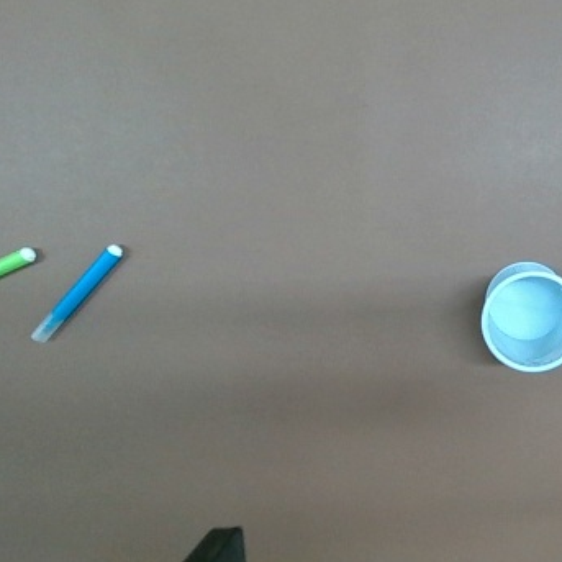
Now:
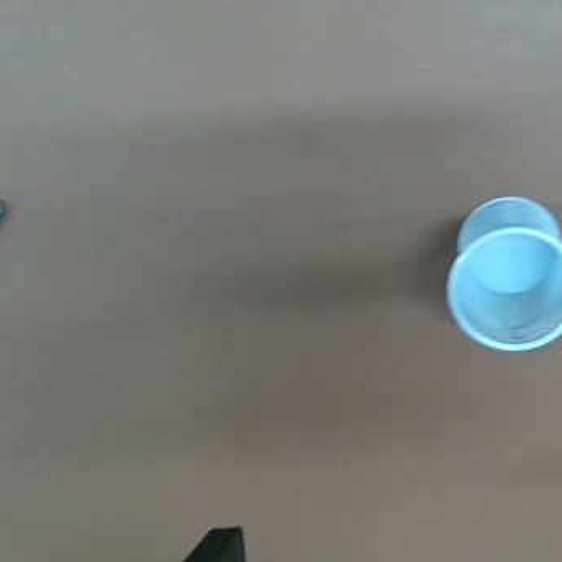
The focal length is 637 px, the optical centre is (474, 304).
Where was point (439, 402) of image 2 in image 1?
[461, 435]
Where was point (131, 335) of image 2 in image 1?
[208, 363]
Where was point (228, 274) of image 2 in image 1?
[297, 314]
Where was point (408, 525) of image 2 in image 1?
[425, 555]
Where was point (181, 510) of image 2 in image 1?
hidden
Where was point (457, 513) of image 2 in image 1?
[470, 545]
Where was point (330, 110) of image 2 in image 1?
[393, 189]
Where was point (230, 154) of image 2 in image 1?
[312, 219]
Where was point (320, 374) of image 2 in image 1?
[362, 405]
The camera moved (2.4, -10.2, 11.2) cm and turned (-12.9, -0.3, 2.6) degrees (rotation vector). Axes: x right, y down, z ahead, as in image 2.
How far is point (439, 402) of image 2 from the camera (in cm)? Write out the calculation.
In image 1: (461, 435)
Lens distortion: small
Without the rotation = (461, 435) rotated by (12.9, 0.3, -2.6) degrees = (467, 290)
Shift in y = 290 - 402 = -112 px
Pixels from centre = 290 - 304 = -14 px
Depth = (focal length · move down - pixels from centre · move ahead) / shift = (637 · (-10.2) - (-14) · 11.2) / (-112) = (-6497.4 - (-156.8)) / (-112) = -6340.6 / (-112) = 56.6 cm
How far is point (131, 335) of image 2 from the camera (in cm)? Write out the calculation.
In image 1: (208, 363)
Lens distortion: small
Without the rotation = (208, 363) rotated by (12.9, 0.3, -2.6) degrees = (211, 231)
Shift in y = 231 - 335 = -104 px
Pixels from centre = 231 - 304 = -73 px
Depth = (focal length · move down - pixels from centre · move ahead) / shift = (637 · (-10.2) - (-73) · 11.2) / (-104) = (-6497.4 - (-817.6)) / (-104) = -5679.8 / (-104) = 54.6 cm
